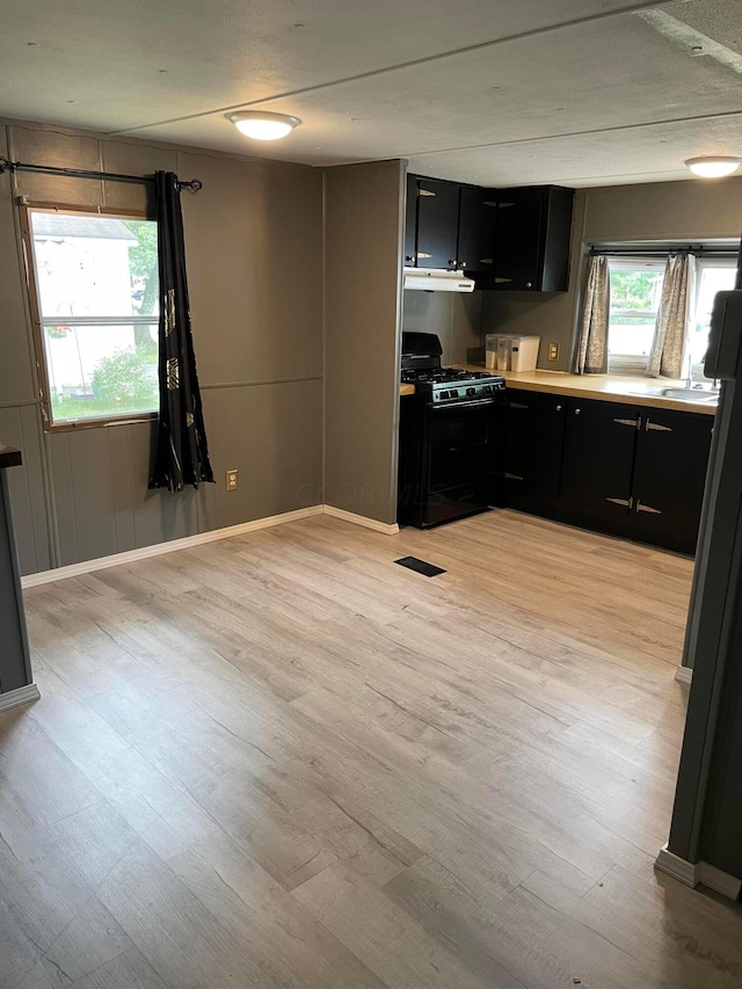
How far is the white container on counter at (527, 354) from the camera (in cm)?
576.2
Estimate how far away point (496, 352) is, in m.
5.863
